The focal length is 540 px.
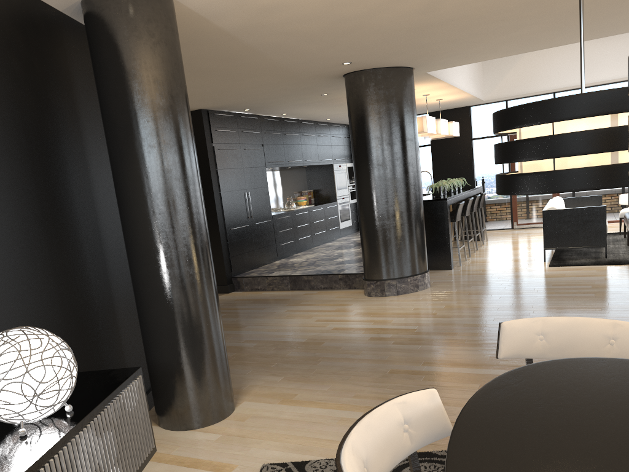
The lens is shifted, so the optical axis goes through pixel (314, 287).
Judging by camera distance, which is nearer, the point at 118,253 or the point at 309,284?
the point at 118,253

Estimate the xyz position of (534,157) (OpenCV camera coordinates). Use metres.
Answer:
(0.63, -0.38, 1.56)

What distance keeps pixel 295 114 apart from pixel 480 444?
29.3 feet

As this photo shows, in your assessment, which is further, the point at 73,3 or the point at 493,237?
the point at 493,237

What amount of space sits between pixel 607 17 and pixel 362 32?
8.11 feet

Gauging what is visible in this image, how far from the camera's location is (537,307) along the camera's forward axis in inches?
220

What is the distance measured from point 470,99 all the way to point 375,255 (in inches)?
215

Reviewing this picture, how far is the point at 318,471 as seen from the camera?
9.49ft

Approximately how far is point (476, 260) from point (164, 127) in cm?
639

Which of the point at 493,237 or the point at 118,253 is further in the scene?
the point at 493,237

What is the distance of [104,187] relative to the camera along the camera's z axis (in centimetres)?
371

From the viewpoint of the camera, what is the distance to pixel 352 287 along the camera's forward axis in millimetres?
7564

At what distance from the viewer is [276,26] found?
13.9 feet

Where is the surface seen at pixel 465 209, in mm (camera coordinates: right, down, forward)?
(2491, -1294, 8921)

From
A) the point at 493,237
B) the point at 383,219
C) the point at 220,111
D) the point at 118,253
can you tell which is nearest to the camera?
the point at 118,253

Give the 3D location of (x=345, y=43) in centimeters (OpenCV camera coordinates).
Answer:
(29, -226, 503)

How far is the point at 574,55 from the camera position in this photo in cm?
1024

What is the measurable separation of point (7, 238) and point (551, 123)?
2.43 metres

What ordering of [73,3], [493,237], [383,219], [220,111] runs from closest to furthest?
[73,3]
[383,219]
[220,111]
[493,237]

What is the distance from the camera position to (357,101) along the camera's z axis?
21.2 feet

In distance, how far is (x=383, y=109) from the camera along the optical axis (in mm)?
6438

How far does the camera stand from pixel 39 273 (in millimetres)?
2858

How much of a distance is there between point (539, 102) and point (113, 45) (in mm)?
2600
